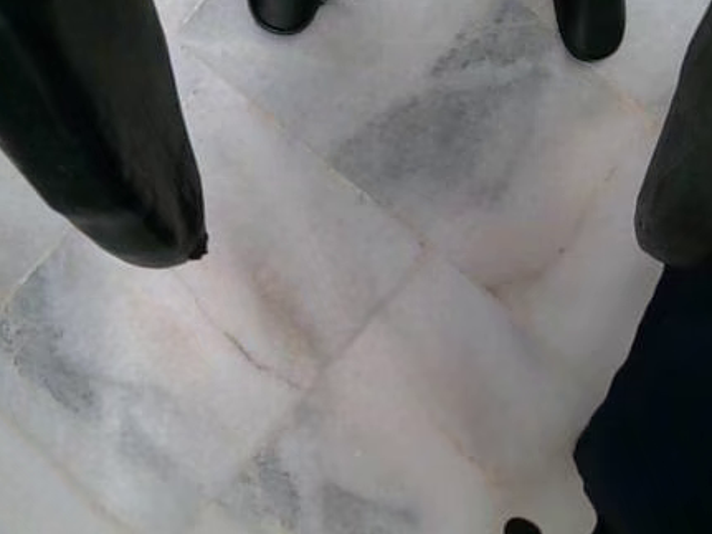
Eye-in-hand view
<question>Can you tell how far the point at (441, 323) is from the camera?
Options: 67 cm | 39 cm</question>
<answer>67 cm</answer>
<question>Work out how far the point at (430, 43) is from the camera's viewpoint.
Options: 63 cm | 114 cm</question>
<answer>63 cm</answer>
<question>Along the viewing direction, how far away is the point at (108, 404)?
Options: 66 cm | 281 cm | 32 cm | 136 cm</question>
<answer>66 cm</answer>
